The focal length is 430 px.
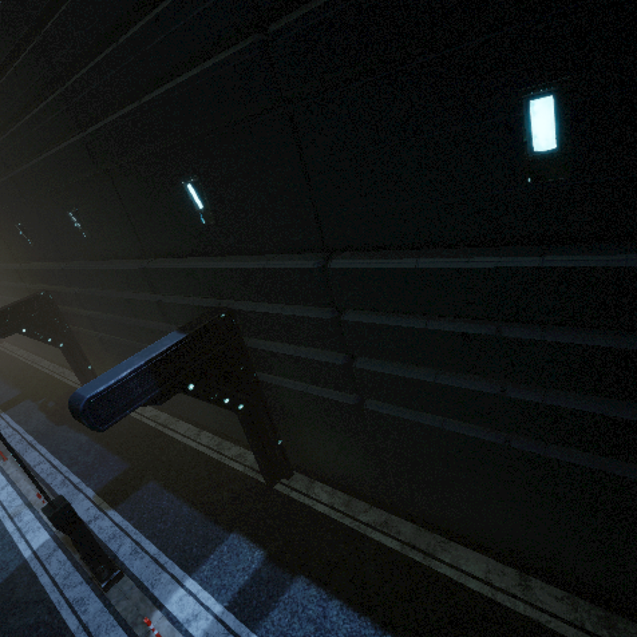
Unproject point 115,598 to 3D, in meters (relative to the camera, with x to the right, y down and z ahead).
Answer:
(-4.50, 6.22, 8.92)

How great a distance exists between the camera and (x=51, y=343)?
17.4 metres

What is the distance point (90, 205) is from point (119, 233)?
1.27 m

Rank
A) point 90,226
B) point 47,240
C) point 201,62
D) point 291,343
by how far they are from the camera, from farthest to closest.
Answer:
point 47,240 → point 90,226 → point 291,343 → point 201,62

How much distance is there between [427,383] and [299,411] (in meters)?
3.66

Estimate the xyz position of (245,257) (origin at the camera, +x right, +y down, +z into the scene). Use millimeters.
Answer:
(-1476, -1203, 8595)

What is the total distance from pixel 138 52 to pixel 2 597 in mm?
12418

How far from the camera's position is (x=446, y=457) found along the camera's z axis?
7.30 meters

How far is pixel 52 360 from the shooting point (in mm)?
24144

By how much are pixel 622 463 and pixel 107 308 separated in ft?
45.4

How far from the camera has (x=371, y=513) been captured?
946 cm

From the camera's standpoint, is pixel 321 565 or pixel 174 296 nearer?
pixel 321 565

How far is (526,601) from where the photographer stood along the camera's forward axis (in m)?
7.14

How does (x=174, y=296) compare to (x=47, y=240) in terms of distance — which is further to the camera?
(x=47, y=240)

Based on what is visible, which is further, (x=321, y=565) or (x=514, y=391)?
(x=321, y=565)

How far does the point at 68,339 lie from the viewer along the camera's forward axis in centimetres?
1769

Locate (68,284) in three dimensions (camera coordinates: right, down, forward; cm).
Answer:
(-905, -122, 1513)

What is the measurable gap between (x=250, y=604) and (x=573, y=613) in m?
5.67

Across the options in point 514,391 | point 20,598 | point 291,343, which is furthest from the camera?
point 20,598

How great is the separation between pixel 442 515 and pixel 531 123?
7.12 m

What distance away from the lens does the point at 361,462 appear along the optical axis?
9342 millimetres

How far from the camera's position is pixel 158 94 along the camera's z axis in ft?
24.4

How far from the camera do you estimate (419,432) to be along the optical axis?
24.4ft
